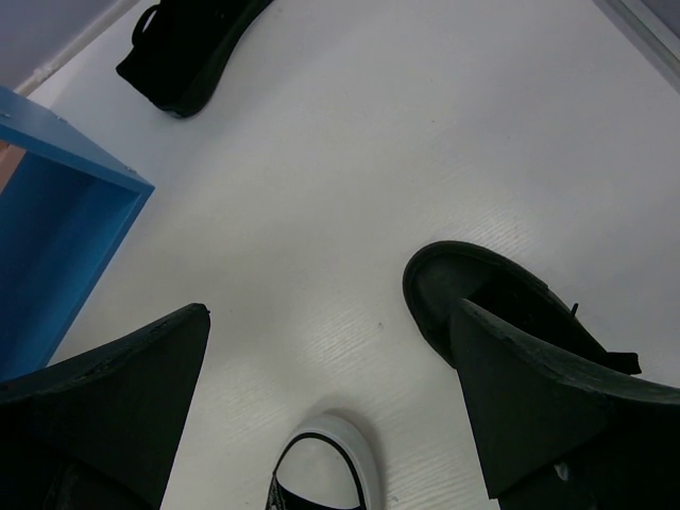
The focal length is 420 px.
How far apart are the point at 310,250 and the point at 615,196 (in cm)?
24.6

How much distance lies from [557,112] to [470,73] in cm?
7.9

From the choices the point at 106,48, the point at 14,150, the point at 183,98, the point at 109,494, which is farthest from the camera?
the point at 106,48

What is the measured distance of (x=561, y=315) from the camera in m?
0.28

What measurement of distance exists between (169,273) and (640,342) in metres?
0.41

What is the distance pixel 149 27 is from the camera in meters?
0.38

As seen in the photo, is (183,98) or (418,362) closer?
(418,362)

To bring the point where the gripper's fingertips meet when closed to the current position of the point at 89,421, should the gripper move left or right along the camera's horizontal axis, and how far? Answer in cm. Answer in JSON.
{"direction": "left", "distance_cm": 4.3}

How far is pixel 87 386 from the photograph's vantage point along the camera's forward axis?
7.9 cm

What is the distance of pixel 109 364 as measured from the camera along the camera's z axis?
0.293ft

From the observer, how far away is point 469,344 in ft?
0.42

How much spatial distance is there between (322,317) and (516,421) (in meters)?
0.28

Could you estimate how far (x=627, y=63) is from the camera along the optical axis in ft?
1.07

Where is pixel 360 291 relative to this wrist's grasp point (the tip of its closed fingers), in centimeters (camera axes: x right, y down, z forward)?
(2.1, 0.9, 20.9)

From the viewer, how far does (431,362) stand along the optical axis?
33.4 centimetres

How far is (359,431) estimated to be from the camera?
341 mm

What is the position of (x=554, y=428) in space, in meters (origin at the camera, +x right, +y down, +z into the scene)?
(0.039, 0.031, 0.076)

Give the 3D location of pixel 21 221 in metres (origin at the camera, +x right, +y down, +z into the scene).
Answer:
(-0.340, -0.039, 0.440)

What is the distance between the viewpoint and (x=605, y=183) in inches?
12.50

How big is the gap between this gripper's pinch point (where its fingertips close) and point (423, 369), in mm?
210

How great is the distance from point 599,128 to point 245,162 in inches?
12.09

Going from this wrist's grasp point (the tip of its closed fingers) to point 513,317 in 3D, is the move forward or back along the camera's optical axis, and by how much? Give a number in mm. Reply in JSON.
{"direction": "forward", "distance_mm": 134}

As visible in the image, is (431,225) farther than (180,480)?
No

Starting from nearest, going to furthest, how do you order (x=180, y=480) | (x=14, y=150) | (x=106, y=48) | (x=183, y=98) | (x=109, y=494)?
1. (x=109, y=494)
2. (x=14, y=150)
3. (x=180, y=480)
4. (x=183, y=98)
5. (x=106, y=48)

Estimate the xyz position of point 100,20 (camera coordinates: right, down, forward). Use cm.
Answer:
(-28.8, -28.3, 49.5)

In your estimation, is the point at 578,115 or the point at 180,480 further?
the point at 180,480

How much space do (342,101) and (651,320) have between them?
30.5cm
